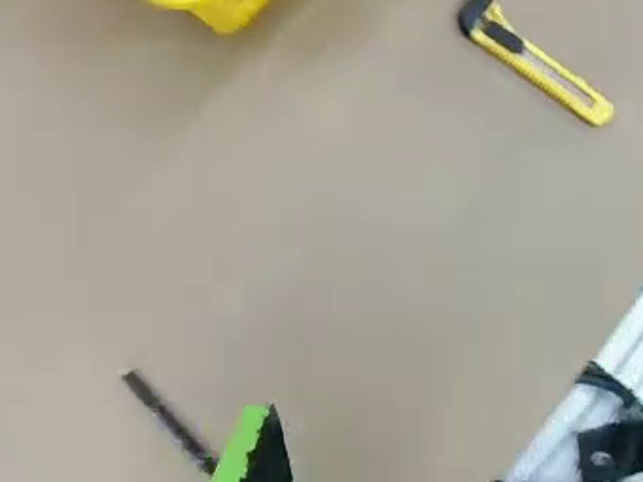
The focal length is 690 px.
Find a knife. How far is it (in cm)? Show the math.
Position in the image: (536, 59)
Endpoints: (461, 3), (601, 125)
Apparent size = √((601 − 461)² + (125 − 3)²) = 186 px
Physical size ≈ 14.4 cm
Distance from the camera = focal length × physical size / apparent size = 690 × 14.4 / 186 = 53.4 cm
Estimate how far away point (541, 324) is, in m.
0.513
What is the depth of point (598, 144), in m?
0.530
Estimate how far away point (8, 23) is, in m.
0.465
